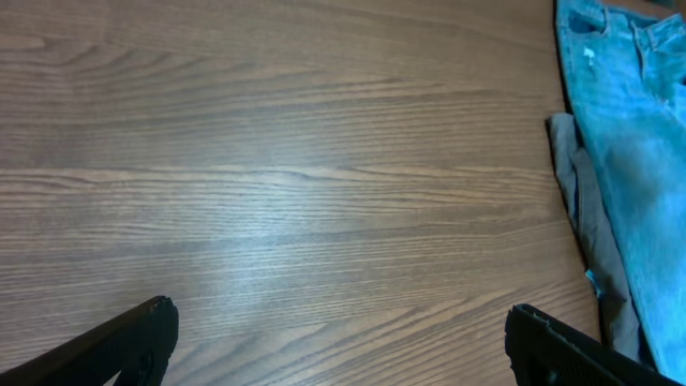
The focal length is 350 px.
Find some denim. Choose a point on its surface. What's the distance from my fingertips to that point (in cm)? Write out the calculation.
Where the fingertips would meet: at (340, 317), depth ≈ 9.5 cm
Denim: at (575, 172), depth ≈ 51.6 cm
Forward = object depth − fingertip depth = 51.6 − 9.5 = 42.1 cm
Right of the fingertips ≈ 34.6 cm
Down from the fingertips ≈ -6.6 cm
Straight-line distance = √(forward² + right² + down²) = √(42.1² + 34.6² + (-6.6)²) = 54.9 cm
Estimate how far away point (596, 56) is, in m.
0.591
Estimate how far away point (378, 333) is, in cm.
36.6
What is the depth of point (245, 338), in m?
0.319
